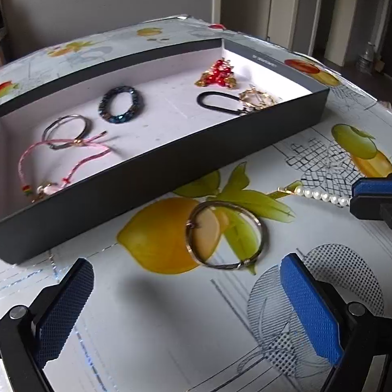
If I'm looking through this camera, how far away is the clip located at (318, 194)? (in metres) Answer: 0.155
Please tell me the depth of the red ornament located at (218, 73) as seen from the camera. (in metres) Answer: 0.253
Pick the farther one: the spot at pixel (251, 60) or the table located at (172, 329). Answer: spot at pixel (251, 60)
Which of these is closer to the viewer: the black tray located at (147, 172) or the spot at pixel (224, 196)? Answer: black tray located at (147, 172)
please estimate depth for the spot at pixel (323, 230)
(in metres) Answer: 0.146
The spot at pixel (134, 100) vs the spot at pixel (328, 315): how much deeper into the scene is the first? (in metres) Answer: 0.160
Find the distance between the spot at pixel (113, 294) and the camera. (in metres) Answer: 0.120
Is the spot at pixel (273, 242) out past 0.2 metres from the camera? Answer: Nope.
